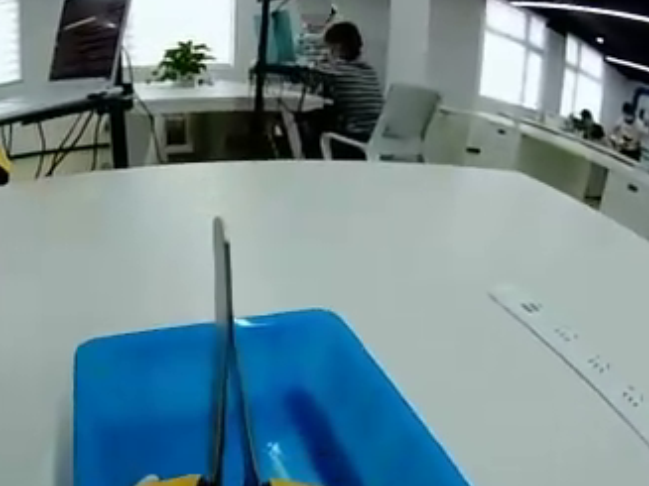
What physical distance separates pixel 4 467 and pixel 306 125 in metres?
2.302

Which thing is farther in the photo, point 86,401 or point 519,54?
point 519,54

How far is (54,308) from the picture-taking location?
9.84 inches

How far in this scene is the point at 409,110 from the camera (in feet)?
6.647

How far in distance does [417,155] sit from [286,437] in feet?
7.097

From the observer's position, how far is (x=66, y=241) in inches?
13.82

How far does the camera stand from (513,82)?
495.7 centimetres

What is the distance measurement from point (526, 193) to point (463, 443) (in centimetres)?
70.5

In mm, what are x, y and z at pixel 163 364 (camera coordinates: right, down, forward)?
(-69, 53, 168)

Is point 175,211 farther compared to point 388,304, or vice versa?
point 175,211

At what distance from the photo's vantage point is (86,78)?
669 millimetres

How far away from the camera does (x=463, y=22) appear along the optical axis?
376.5 centimetres

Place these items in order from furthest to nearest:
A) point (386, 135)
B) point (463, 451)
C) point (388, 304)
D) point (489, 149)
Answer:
point (489, 149)
point (386, 135)
point (388, 304)
point (463, 451)

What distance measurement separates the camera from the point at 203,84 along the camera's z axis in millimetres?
2875

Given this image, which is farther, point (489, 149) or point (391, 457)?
point (489, 149)

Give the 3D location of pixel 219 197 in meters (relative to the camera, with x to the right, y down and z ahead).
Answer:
(-0.127, -0.057, 0.500)

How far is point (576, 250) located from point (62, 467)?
0.611 meters

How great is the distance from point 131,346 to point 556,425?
0.244 metres

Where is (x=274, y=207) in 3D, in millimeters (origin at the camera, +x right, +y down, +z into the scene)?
(-57, -42, 490)

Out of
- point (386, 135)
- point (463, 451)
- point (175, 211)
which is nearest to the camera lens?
point (463, 451)

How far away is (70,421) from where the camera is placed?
16.7cm

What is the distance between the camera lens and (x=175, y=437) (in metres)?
0.171

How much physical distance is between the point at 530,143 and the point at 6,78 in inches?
185.40
